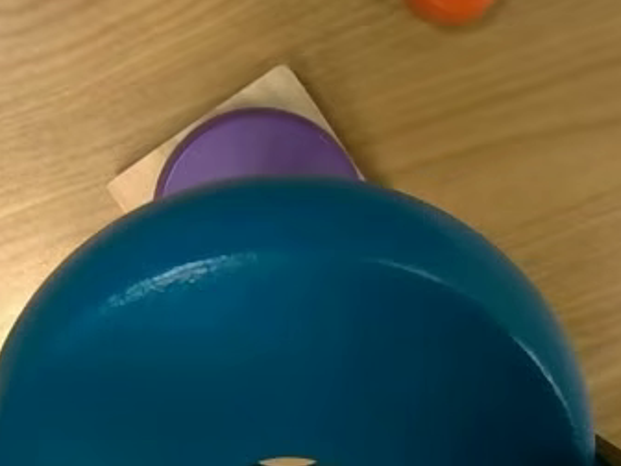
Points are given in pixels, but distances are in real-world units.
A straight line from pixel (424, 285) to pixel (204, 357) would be 0.8 in long.
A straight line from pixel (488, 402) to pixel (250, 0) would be 9.8 in long.
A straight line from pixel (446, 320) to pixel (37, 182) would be 10.0 in long.
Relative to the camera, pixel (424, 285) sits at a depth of 2.6 in.
